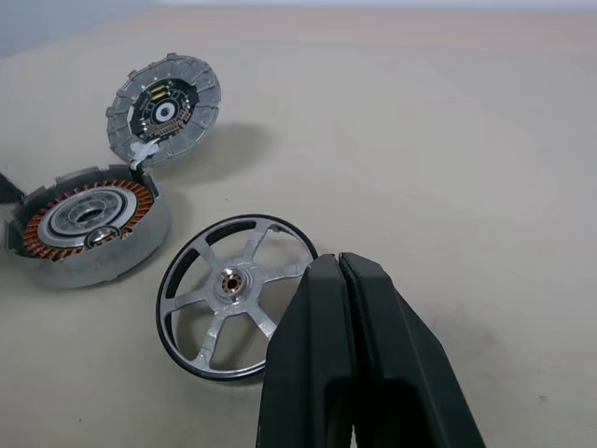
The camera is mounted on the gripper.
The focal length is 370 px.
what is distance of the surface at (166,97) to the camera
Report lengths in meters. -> 0.26 m
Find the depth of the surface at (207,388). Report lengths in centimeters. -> 16 cm
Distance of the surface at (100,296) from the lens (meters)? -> 0.20 m
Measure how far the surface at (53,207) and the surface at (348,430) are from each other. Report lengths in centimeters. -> 24 cm
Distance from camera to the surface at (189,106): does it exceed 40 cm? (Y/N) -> N
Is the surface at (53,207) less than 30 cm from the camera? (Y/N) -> Y
